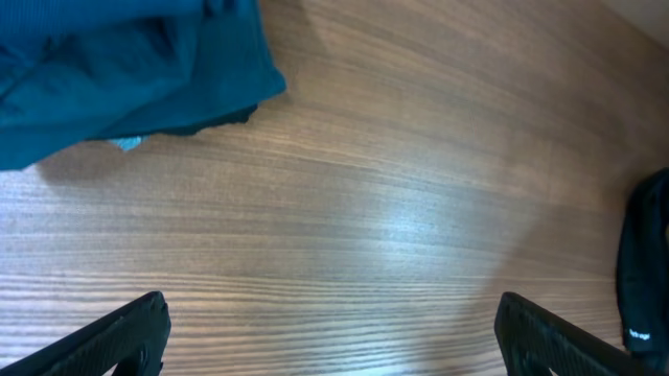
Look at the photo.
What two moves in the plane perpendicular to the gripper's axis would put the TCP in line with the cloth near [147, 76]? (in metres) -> You'd move 0.110 metres to the left and 0.044 metres up.
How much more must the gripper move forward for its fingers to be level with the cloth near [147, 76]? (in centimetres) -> 13.6 centimetres.
